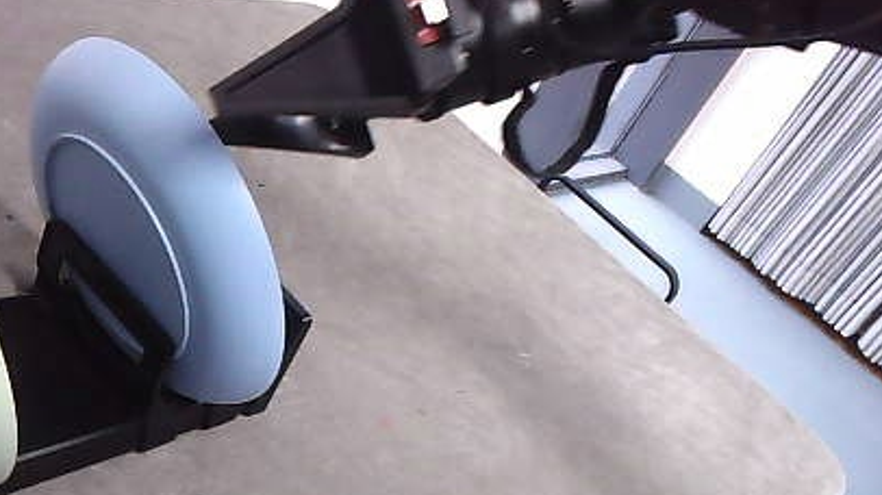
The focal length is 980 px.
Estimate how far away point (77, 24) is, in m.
0.86
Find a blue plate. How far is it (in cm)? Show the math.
Location: (135, 170)
Edges: (55, 62), (274, 377)
Apparent size = sqrt((274 - 55)^2 + (377 - 62)^2) = 384 px
Real size: about 18.4 cm
Distance = focal length * real size / apparent size = 980 * 18.4 / 384 = 47.0 cm
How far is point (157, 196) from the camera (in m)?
0.44
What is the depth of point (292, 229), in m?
0.79
